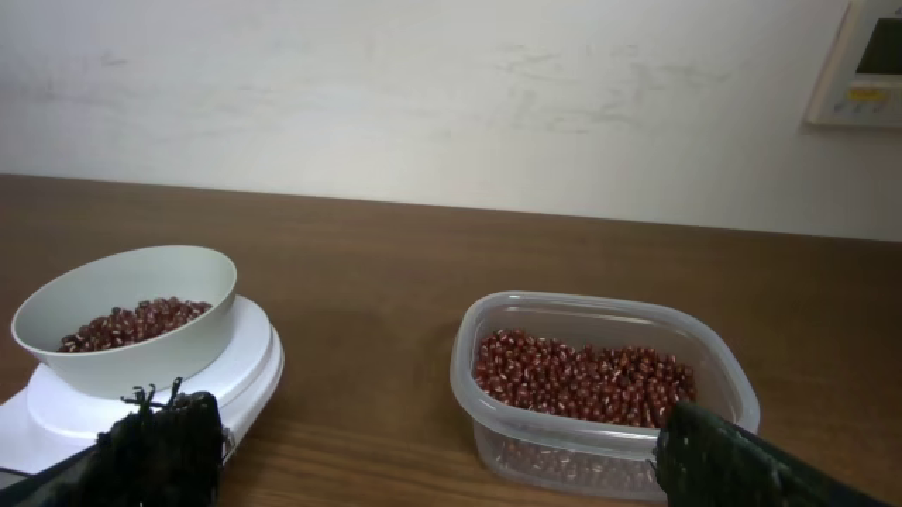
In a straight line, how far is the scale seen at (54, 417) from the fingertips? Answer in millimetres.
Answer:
286 mm
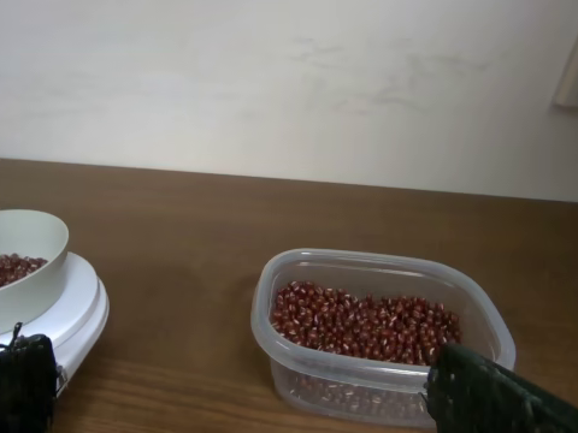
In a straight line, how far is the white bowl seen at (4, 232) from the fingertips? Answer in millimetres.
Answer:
321 mm
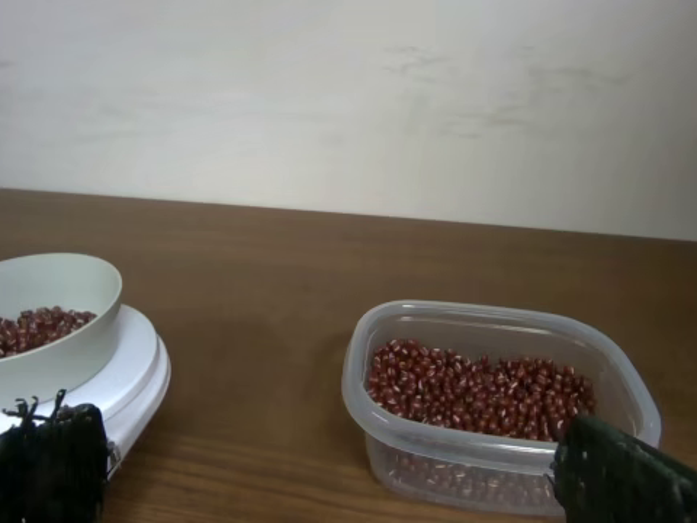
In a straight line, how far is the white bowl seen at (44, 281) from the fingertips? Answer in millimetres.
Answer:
321 mm
